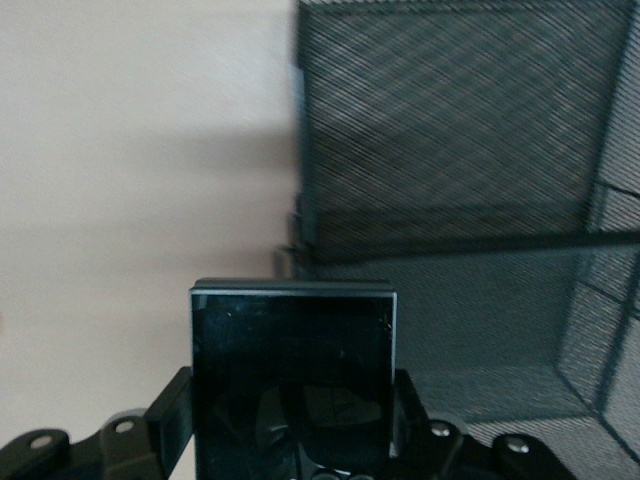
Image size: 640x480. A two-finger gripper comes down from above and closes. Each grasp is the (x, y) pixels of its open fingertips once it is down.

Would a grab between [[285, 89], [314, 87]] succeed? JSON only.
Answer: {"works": true}

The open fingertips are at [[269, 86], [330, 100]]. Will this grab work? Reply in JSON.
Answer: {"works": true}

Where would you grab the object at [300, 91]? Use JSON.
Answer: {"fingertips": [[281, 94], [319, 90]]}

